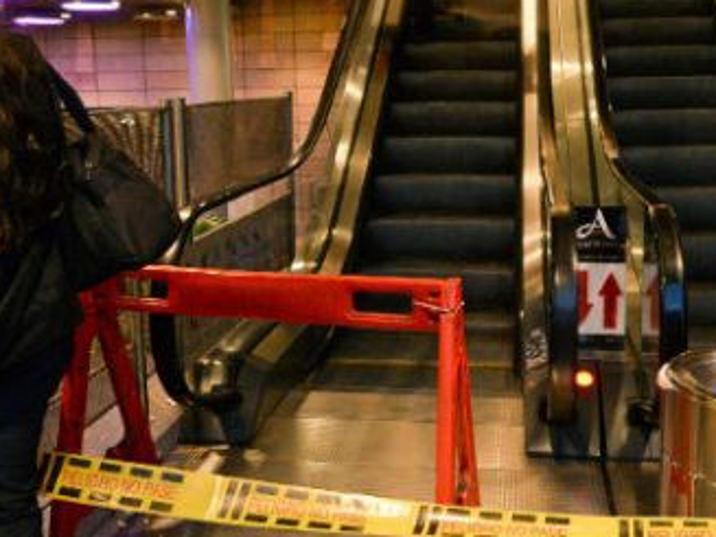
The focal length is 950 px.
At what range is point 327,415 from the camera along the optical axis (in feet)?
14.1

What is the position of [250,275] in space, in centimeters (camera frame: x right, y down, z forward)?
(-33, 2, 293)

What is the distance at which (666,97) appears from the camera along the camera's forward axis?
6.66 metres

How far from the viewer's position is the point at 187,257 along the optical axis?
172 inches

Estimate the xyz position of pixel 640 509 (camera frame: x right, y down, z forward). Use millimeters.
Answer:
(976, 839, 3477)

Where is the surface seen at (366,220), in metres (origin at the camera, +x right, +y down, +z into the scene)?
(0.05, -0.31, 6.07)

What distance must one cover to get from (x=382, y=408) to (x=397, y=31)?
417 centimetres

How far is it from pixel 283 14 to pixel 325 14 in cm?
93

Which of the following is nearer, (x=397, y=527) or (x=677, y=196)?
(x=397, y=527)

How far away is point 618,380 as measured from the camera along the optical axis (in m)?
4.01

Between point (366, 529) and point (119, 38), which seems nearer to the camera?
point (366, 529)

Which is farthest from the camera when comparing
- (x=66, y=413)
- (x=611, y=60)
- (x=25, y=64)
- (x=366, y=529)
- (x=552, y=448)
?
(x=611, y=60)

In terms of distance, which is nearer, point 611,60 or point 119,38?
point 611,60

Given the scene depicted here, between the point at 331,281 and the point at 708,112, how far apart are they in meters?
4.28

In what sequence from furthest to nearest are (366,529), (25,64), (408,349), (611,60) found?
(611,60) > (408,349) > (366,529) > (25,64)

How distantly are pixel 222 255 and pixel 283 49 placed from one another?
652 inches

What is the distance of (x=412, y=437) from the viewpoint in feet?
13.3

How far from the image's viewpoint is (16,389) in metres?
1.92

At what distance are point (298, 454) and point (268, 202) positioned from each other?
2.84 meters

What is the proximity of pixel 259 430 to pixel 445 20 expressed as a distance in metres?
5.04

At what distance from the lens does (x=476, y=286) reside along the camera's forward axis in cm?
558

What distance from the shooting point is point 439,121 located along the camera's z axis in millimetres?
6896

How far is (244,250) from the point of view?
5526 millimetres
